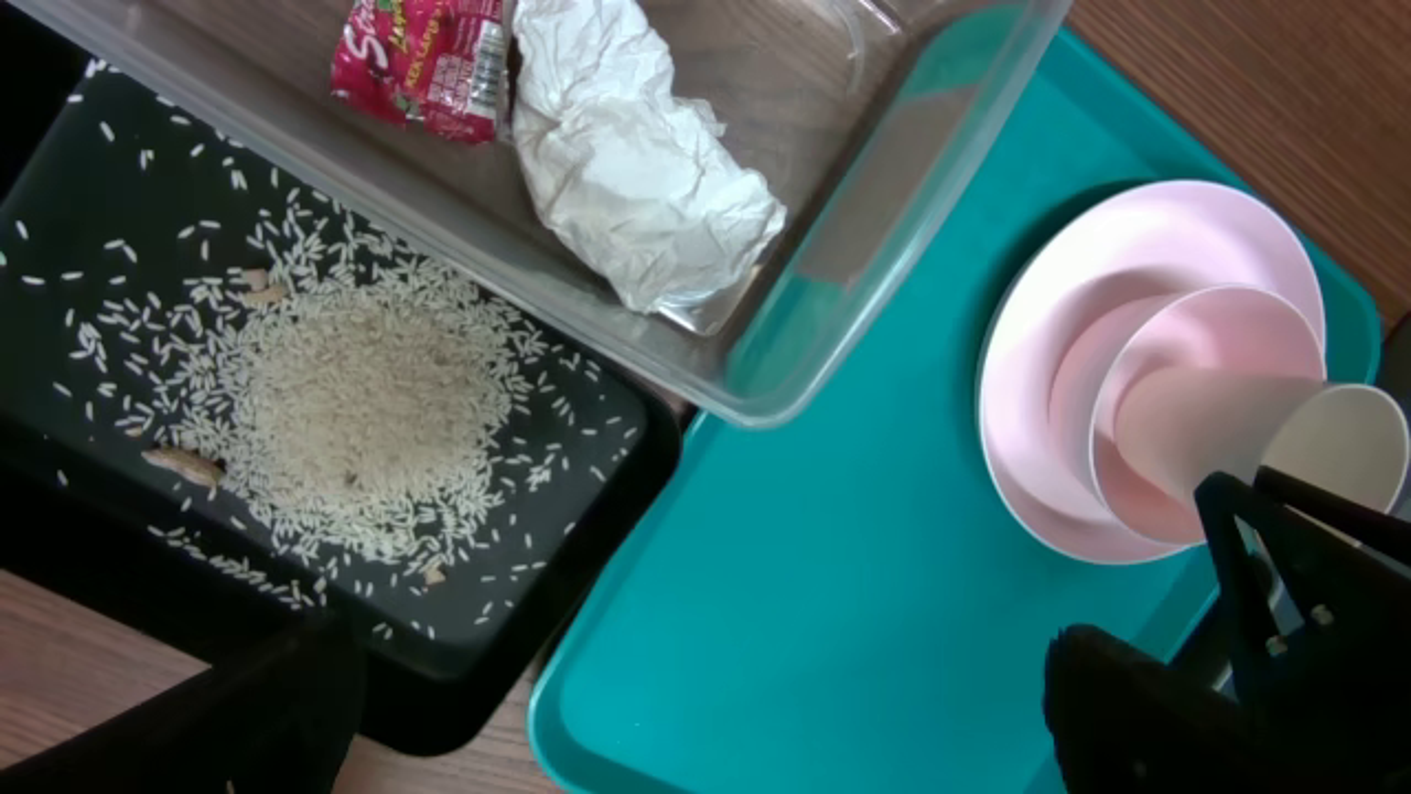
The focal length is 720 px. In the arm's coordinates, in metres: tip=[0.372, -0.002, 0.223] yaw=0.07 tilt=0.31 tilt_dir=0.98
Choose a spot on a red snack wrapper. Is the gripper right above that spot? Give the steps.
Red snack wrapper: pixel (419, 58)
Spot straight below the gripper: (606, 366)
Offset right in the picture ≈ -0.067 m
Offset up in the picture ≈ 0.118 m
Picture right, in the arm's axes = (cos(yaw), sin(yaw)) = (cos(0.07), sin(0.07)) = (0.998, 0.070)
Picture up, in the arm's axes = (-sin(yaw), cos(yaw)) = (-0.070, 0.998)
Move = offset right × picture right + offset up × picture up = -0.067 × (0.998, 0.070) + 0.118 × (-0.070, 0.998) = (-0.075, 0.113) m
Goal = tip + move = (0.372, -0.002) + (-0.075, 0.113) = (0.297, 0.111) m
Length of the move = √((-0.075)² + 0.113²) = 0.136 m
Lined up (within 0.02 m)? 0.136 ≥ 0.02, so no
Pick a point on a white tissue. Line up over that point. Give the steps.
White tissue: pixel (649, 201)
Spot straight below the gripper: (606, 366)
Offset right in the picture ≈ 0.013 m
Offset up in the picture ≈ 0.067 m
Picture right, in the arm's axes = (cos(yaw), sin(yaw)) = (cos(0.07), sin(0.07)) = (0.998, 0.070)
Picture up, in the arm's axes = (-sin(yaw), cos(yaw)) = (-0.070, 0.998)
Move = offset right × picture right + offset up × picture up = 0.013 × (0.998, 0.070) + 0.067 × (-0.070, 0.998) = (0.008, 0.068) m
Goal = tip + move = (0.372, -0.002) + (0.008, 0.068) = (0.380, 0.066) m
Length of the move = √(0.008² + 0.068²) = 0.068 m
Lined up to begin with (within 0.02 m)? 0.068 ≥ 0.02, so no
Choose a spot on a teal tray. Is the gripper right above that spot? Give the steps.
Teal tray: pixel (830, 605)
Spot straight below the gripper: (606, 366)
Offset right in the picture ≈ 0.109 m
Offset up in the picture ≈ -0.124 m
Picture right, in the arm's axes = (cos(yaw), sin(yaw)) = (cos(0.07), sin(0.07)) = (0.998, 0.070)
Picture up, in the arm's axes = (-sin(yaw), cos(yaw)) = (-0.070, 0.998)
Move = offset right × picture right + offset up × picture up = 0.109 × (0.998, 0.070) + (-0.124) × (-0.070, 0.998) = (0.117, -0.116) m
Goal = tip + move = (0.372, -0.002) + (0.117, -0.116) = (0.489, -0.118) m
Length of the move = √(0.117² + (-0.116)²) = 0.165 m
Lined up (within 0.02 m)? 0.165 ≥ 0.02, so no
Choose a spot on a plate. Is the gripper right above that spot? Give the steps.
Plate: pixel (1178, 234)
Spot straight below the gripper: (606, 366)
Offset right in the picture ≈ 0.262 m
Offset up in the picture ≈ 0.060 m
Picture right, in the arm's axes = (cos(yaw), sin(yaw)) = (cos(0.07), sin(0.07)) = (0.998, 0.070)
Picture up, in the arm's axes = (-sin(yaw), cos(yaw)) = (-0.070, 0.998)
Move = offset right × picture right + offset up × picture up = 0.262 × (0.998, 0.070) + 0.060 × (-0.070, 0.998) = (0.257, 0.078) m
Goal = tip + move = (0.372, -0.002) + (0.257, 0.078) = (0.629, 0.076) m
Length of the move = √(0.257² + 0.078²) = 0.269 m
Lined up (within 0.02 m)? 0.269 ≥ 0.02, so no
